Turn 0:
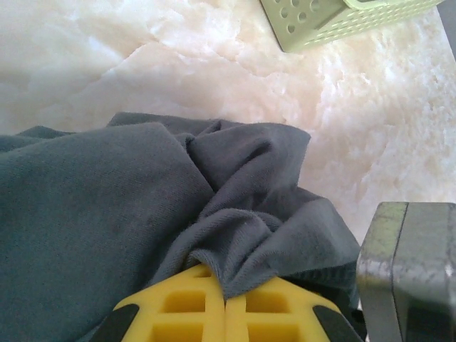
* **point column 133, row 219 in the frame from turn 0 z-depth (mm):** 102
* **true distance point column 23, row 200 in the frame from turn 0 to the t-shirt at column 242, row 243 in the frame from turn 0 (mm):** 76
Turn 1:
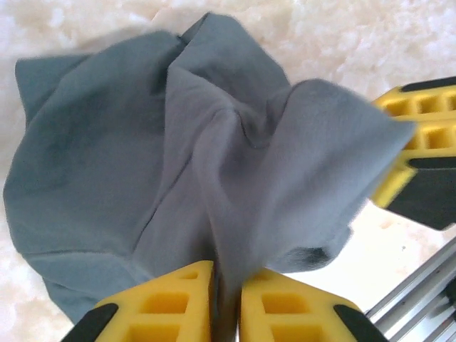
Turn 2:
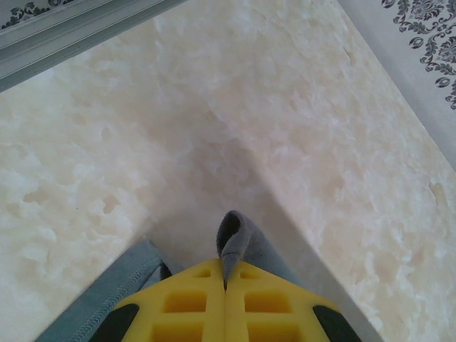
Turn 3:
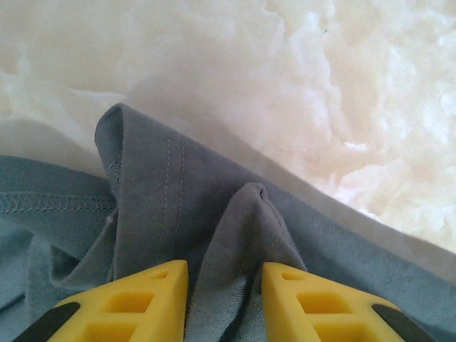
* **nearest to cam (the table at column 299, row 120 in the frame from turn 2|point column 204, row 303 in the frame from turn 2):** point column 204, row 303 in the frame from turn 2
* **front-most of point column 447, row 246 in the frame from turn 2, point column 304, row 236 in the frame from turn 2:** point column 304, row 236 in the frame from turn 2
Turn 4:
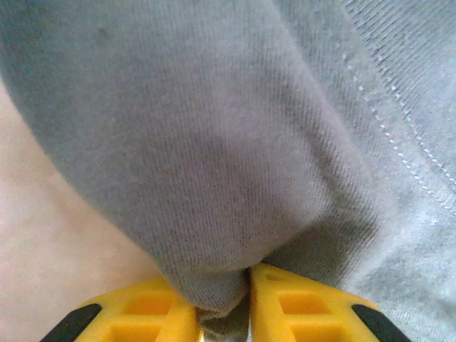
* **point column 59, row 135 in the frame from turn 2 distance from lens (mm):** 205
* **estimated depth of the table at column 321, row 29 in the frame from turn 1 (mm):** 389
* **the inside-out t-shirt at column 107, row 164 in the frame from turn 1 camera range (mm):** 242
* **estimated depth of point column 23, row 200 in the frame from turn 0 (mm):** 95
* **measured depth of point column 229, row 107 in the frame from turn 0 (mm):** 233
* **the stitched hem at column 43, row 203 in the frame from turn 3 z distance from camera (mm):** 102
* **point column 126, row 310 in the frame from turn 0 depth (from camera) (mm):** 62
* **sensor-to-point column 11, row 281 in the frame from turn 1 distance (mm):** 268
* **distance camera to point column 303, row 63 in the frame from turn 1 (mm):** 374
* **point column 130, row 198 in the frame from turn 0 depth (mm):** 104
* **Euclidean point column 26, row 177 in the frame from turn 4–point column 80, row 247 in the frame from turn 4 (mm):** 22
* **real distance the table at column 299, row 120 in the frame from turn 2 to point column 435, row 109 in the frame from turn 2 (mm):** 215
